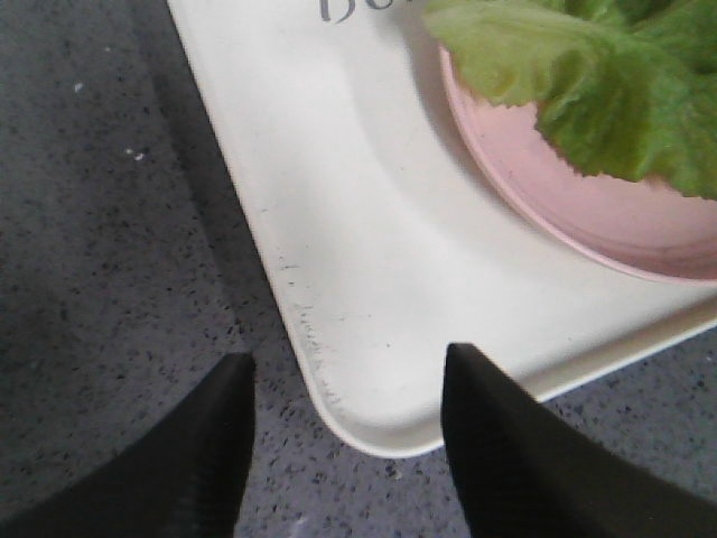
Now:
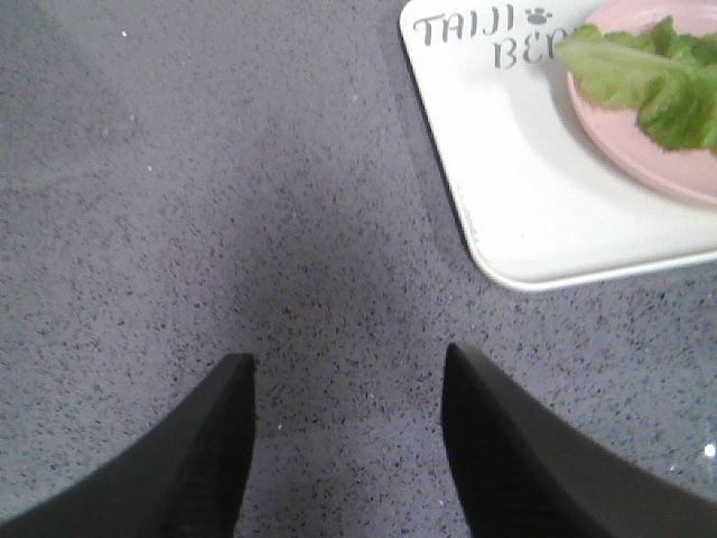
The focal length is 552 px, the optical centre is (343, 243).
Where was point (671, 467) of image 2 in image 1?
out of view
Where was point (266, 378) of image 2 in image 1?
out of view
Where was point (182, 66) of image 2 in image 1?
out of view
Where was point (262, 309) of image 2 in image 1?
out of view
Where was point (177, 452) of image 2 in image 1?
on the gripper
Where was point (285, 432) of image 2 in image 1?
out of view
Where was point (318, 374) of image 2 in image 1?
out of view
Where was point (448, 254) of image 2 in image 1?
[277, 392]
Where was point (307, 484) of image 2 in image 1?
out of view
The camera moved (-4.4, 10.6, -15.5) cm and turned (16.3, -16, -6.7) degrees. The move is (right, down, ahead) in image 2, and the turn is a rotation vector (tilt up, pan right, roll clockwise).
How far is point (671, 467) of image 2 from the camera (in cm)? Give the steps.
Match in image 1: out of view, so can't triangulate
Estimated depth ~ 27.0 cm
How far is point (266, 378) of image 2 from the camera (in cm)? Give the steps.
Match in image 1: out of view, so can't triangulate
Estimated depth ~ 30.7 cm
